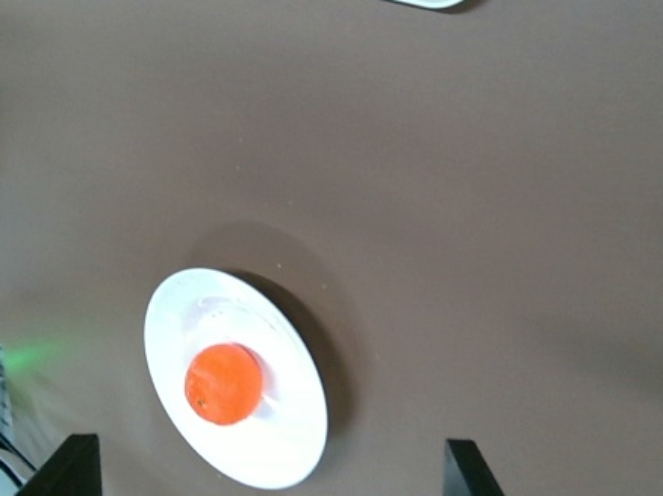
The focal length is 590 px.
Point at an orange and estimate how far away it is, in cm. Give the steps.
Location: (223, 381)
Endpoints: (224, 344), (224, 425)
Size in pixels = 425 - 344 = 81 px
True size ~ 7.4 cm
Depth = focal length * true size / size in pixels = 590 * 7.4 / 81 = 53.9 cm
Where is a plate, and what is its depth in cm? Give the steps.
Location: (202, 306)
Endpoints: (168, 277), (302, 479)
Size in pixels = sqrt((302 - 168)**2 + (479 - 277)**2) = 242 px
True size ~ 22.3 cm
Depth = focal length * true size / size in pixels = 590 * 22.3 / 242 = 54.4 cm
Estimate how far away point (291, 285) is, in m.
0.518
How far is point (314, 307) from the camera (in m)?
0.510
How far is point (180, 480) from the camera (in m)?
0.708
